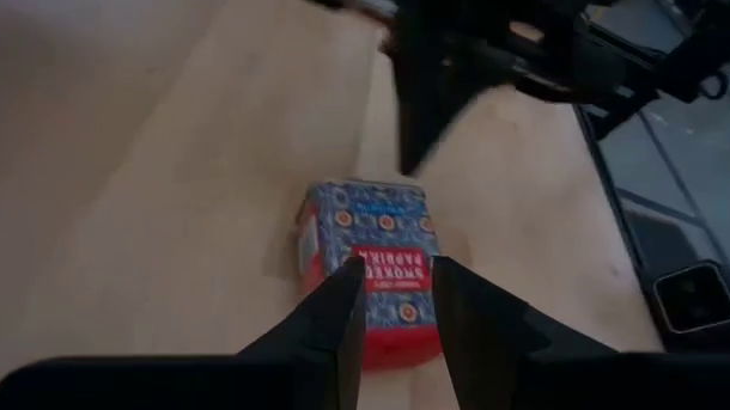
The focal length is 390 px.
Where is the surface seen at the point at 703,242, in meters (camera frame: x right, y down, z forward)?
(1.673, 0.184, 1.894)

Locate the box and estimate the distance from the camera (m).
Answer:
(369, 245), 0.173 m

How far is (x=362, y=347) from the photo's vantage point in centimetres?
9.1

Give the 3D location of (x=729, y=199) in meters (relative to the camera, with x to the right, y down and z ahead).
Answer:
(2.165, -0.035, 2.277)

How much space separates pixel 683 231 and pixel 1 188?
2.431 meters

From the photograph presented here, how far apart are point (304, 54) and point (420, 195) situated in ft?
0.581

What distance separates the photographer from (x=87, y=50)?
23.4cm

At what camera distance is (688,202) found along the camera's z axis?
2.065 meters

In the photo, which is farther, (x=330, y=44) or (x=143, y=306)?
(x=330, y=44)

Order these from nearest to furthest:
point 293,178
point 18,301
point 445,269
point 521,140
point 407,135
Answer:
point 445,269 → point 18,301 → point 407,135 → point 293,178 → point 521,140

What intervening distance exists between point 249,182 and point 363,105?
121 millimetres

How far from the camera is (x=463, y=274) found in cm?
9.2

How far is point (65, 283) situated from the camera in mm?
161

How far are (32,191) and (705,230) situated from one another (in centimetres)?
261.3

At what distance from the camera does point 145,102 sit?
0.228 meters

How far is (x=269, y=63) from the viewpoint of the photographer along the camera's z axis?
29.0cm

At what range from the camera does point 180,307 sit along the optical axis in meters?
0.172

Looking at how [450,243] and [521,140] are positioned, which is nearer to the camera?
[450,243]
